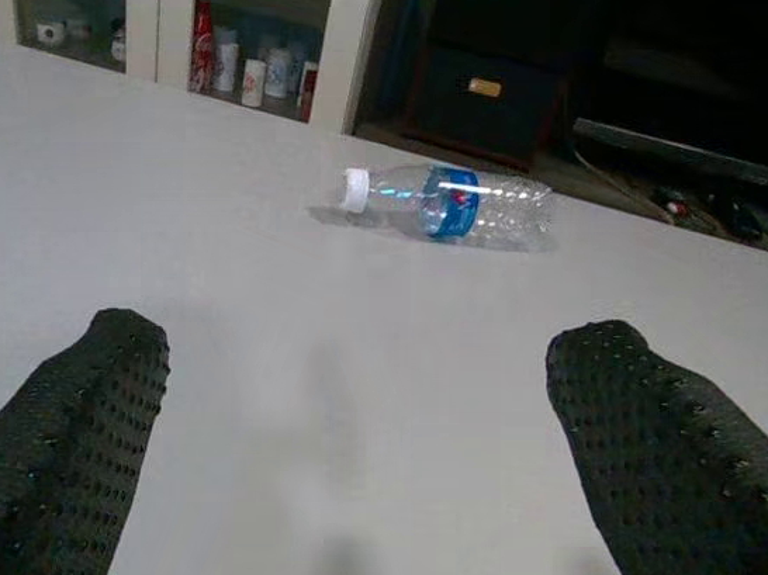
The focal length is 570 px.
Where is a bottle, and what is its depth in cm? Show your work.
Pixel: (450, 204)
Endpoints: (344, 190), (549, 217)
Apparent size = √((549 − 344)² + (217 − 190)²) = 207 px
Actual size ≈ 15.4 cm
Depth = focal length × actual size / apparent size = 570 × 15.4 / 207 = 42.4 cm
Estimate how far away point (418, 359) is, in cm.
27.6
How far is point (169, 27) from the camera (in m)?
1.002
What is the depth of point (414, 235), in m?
0.398
